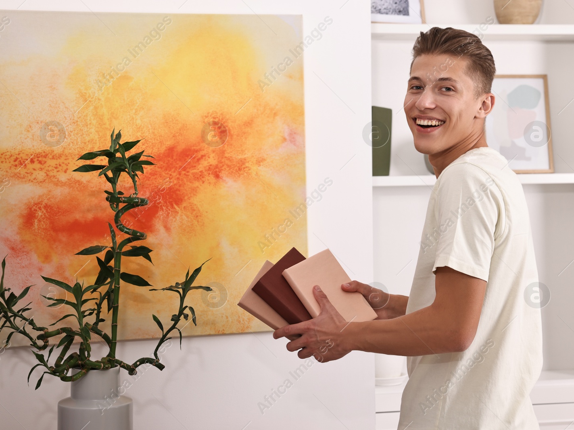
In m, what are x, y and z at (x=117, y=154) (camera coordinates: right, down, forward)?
(-0.55, -0.19, 1.60)

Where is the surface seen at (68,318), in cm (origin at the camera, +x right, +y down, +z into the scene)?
(-70, 33, 160)

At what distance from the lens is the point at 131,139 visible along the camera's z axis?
5.28ft

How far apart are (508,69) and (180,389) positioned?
5.89 feet

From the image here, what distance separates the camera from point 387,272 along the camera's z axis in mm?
2028

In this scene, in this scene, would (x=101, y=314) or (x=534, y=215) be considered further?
(x=534, y=215)

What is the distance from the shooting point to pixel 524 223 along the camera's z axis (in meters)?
0.88

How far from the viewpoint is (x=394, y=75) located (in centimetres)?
201

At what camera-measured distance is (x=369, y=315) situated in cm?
109

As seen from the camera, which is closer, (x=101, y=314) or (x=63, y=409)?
(x=63, y=409)

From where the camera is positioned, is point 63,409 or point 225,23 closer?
point 63,409

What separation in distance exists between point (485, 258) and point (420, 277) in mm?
167

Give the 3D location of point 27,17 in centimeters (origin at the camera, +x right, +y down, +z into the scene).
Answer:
(-81, -62, 157)

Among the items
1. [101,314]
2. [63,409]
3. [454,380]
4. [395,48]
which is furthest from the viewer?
[395,48]

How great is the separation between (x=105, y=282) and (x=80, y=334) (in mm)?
211

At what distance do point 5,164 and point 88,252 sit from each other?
479mm

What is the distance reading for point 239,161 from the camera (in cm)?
166

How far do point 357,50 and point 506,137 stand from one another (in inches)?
30.0

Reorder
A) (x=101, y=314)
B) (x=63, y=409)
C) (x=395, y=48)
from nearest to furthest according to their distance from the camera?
(x=63, y=409) → (x=101, y=314) → (x=395, y=48)

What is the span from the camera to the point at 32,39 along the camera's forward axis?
61.8 inches

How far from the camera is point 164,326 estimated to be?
1.64 metres

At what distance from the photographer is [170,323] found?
5.37 feet

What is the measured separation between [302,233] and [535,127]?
1113mm
